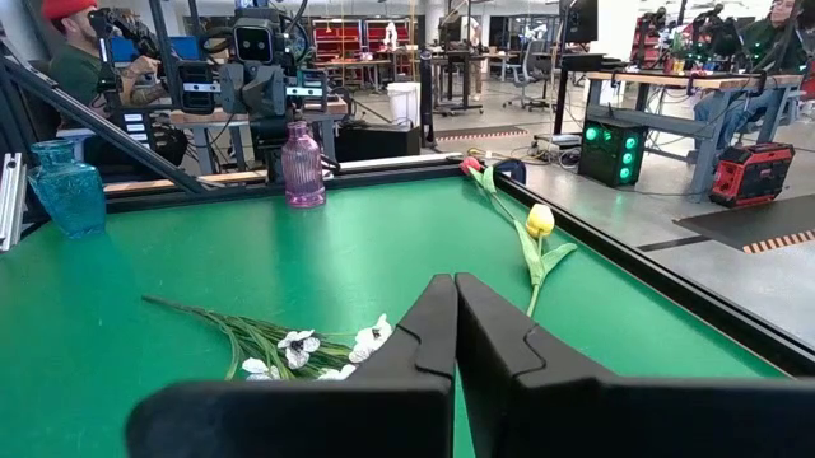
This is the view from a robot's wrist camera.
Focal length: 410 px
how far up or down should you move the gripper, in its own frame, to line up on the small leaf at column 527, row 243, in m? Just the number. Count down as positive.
0.128
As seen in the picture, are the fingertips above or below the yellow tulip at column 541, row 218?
below
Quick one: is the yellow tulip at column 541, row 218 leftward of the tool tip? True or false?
false
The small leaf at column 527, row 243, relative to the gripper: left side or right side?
right
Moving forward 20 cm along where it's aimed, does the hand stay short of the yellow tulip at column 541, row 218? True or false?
true
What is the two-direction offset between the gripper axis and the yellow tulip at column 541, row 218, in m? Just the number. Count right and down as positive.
0.156, 0.114
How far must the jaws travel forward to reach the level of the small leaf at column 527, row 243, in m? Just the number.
0.339
